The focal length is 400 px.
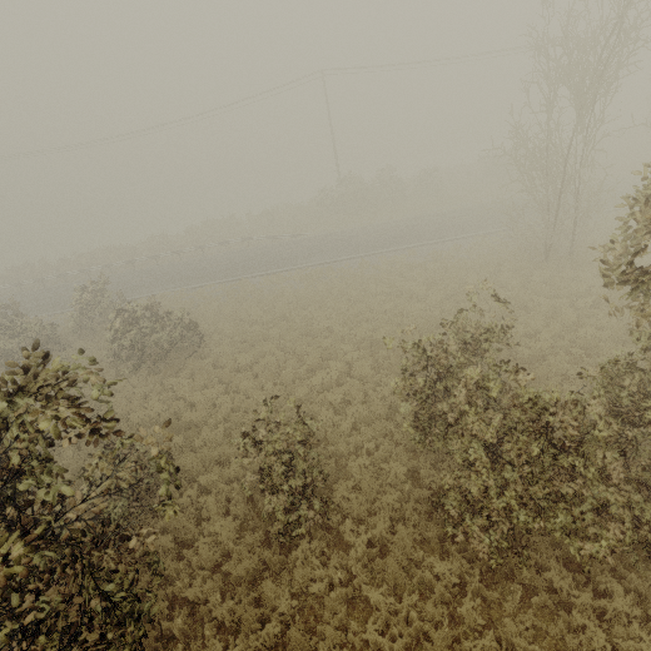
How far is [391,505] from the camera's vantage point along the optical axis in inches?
363

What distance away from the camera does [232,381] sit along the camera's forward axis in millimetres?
15124

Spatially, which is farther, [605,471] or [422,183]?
[422,183]

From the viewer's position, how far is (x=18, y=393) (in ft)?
14.0

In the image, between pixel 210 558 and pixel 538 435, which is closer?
pixel 538 435

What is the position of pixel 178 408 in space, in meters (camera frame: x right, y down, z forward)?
(-5.12, 2.85, 14.04)

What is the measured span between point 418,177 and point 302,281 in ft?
65.8

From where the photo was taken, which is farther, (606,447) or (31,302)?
(31,302)

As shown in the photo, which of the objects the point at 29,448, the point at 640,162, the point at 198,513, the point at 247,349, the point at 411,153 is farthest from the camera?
the point at 411,153

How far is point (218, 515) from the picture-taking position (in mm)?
10042

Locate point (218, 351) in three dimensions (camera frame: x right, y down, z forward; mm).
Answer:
(-4622, 1062, 17282)

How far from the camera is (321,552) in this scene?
8.93 m

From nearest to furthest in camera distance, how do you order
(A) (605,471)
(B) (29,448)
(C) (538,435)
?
(B) (29,448), (C) (538,435), (A) (605,471)

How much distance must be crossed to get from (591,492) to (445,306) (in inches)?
446

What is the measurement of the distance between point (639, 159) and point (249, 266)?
111 feet

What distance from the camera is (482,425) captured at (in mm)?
6978

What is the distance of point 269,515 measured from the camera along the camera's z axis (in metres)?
9.83

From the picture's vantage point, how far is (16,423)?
4346 millimetres

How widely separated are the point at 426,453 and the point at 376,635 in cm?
451

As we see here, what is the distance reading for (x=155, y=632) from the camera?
25.2 feet

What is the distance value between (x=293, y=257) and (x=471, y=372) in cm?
2194

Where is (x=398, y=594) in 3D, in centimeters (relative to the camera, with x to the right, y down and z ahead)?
(139, 511, 799)

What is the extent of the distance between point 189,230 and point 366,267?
21492 mm
